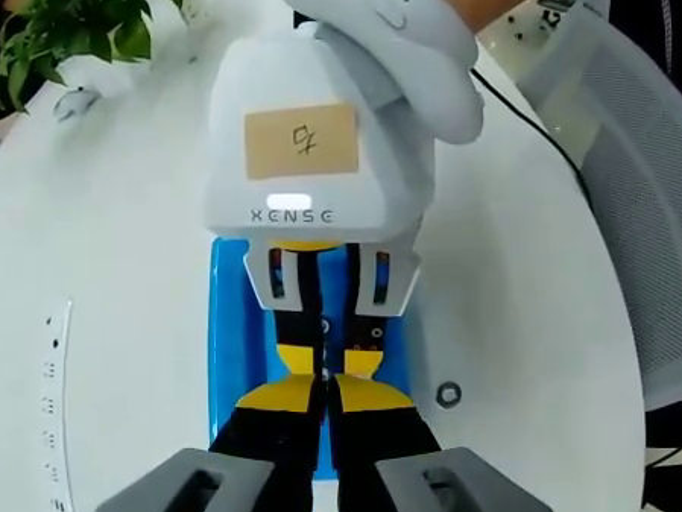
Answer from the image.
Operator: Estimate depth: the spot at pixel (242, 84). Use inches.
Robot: The spot at pixel (242, 84) sits about 2.6 in away.
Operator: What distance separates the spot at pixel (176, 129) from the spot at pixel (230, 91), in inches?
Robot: Close to 14.3 in.
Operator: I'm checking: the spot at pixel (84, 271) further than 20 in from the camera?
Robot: no
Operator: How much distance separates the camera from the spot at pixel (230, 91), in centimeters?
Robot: Around 6.7 cm.
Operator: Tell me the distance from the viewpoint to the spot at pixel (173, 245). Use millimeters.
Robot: Maybe 282 mm.
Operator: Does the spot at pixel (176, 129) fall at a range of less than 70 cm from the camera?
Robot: yes
